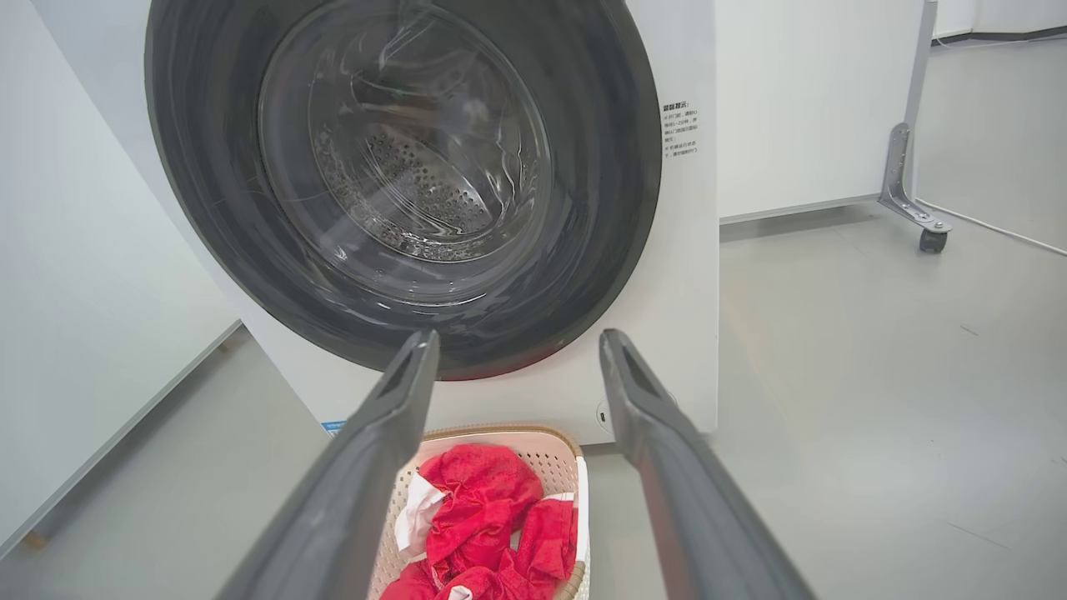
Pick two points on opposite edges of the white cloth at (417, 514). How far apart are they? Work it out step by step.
Real size ≈ 9.1 cm
Endpoints: (403, 556), (429, 483)
Apparent size = sqrt((429 - 403)^2 + (556 - 483)^2) = 77 px
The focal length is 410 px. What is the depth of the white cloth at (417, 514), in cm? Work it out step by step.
Depth = focal length * real size / apparent size = 410 * 9.1 / 77 = 48.5 cm
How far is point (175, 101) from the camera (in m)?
0.36
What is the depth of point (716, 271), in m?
0.45
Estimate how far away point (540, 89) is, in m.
0.36
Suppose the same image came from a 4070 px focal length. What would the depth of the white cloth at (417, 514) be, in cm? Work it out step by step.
Depth = focal length * real size / apparent size = 4070 * 9.1 / 77 = 481.0 cm
